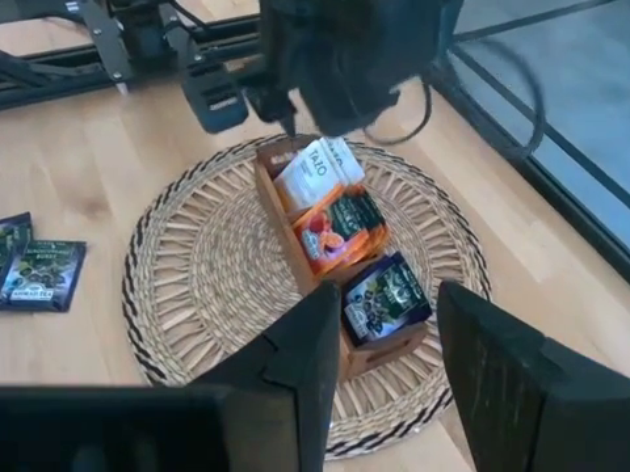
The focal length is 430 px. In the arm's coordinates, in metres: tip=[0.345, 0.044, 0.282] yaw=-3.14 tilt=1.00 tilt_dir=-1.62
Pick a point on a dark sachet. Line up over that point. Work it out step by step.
Dark sachet: at (385, 295)
Spot straight below the gripper: below the picture
Offset right in the picture ≈ 0.033 m
Offset up in the picture ≈ 0.137 m
Picture right, in the arm's axes = (cos(yaw), sin(yaw)) = (cos(-3.14), sin(-3.14)) = (-1.000, -0.002)
Picture up, in the arm's axes = (-sin(yaw), cos(yaw)) = (0.002, -1.000)
Move = offset right * picture right + offset up * picture up = 0.033 * (-1.000, -0.002) + 0.137 * (0.002, -1.000) = (-0.033, -0.137) m
Target = tip + move = (0.345, 0.044) + (-0.033, -0.137) = (0.312, -0.093) m
Length of the move = sqrt((-0.033)^2 + (-0.137)^2) = 0.141 m
Lined up before the move (within 0.02 m)? 0.141 >= 0.02, so no
